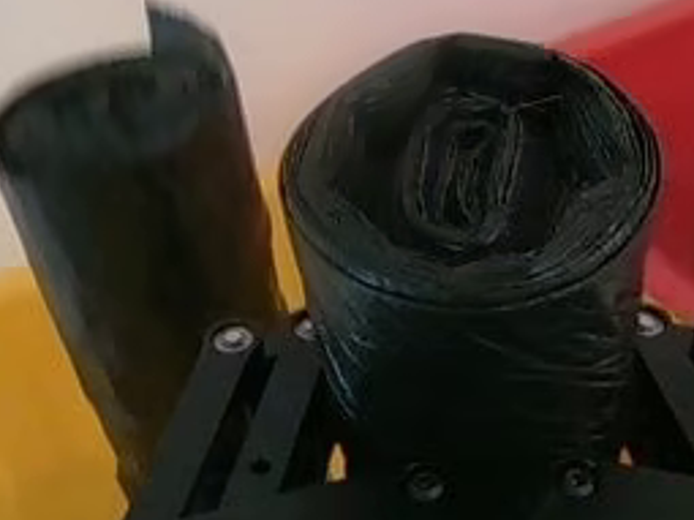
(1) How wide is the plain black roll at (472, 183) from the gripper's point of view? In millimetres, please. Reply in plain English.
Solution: To fit around the plain black roll at (472, 183), the fingers should spread 39 millimetres.
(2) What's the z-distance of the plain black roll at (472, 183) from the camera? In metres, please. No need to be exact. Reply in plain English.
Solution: From the viewpoint of this photo, the plain black roll at (472, 183) is 0.12 metres away.
